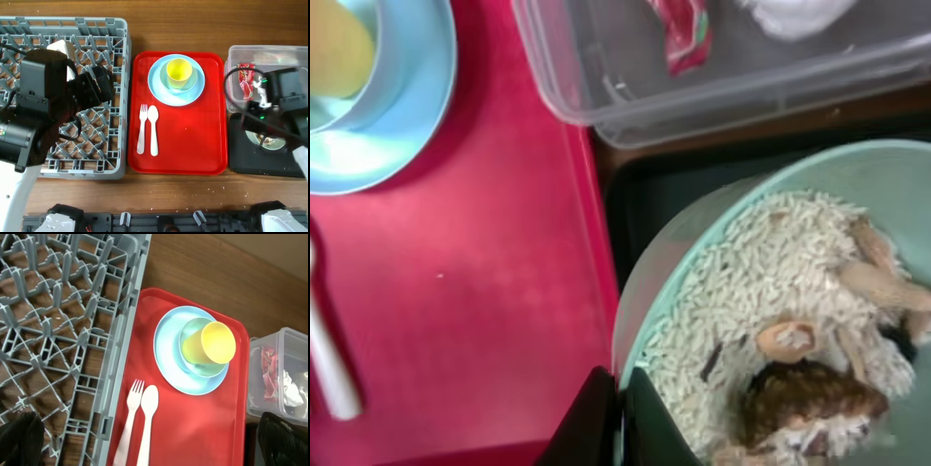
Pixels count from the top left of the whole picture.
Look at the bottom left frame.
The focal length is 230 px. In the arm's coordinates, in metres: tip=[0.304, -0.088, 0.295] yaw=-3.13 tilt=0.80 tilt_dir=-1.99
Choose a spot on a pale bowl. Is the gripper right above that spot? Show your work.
Pale bowl: pixel (188, 331)
Going straight down, the gripper lands at: (76, 407)
Gap right in the picture: about 0.191 m
Gap up in the picture: about 0.142 m
Picture right, in the arm's axes = (cos(yaw), sin(yaw)) = (cos(-3.13), sin(-3.13)) = (-1.000, -0.012)
Picture up, in the arm's axes = (-sin(yaw), cos(yaw)) = (0.012, -1.000)
Move = gap right * picture right + gap up * picture up = 0.191 * (-1.000, -0.012) + 0.142 * (0.012, -1.000) = (-0.189, -0.144) m
New position = tip + move = (0.304, -0.088) + (-0.189, -0.144) = (0.115, -0.232) m
Distance to move = sqrt((-0.189)^2 + (-0.144)^2) = 0.238 m
Lined up (within 0.02 m)? 0.238 >= 0.02, so no
